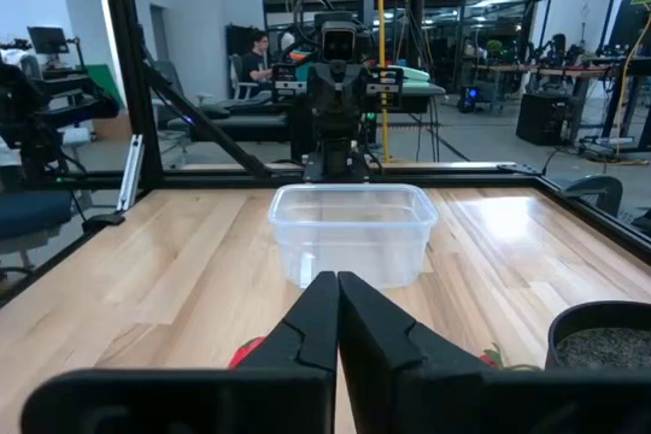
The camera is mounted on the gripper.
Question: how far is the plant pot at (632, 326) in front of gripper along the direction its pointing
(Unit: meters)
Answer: 0.095 m.

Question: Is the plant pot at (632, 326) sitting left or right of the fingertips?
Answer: Right.

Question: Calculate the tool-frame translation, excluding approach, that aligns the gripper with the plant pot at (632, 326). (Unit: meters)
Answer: Right 0.181 m; down 0.082 m.

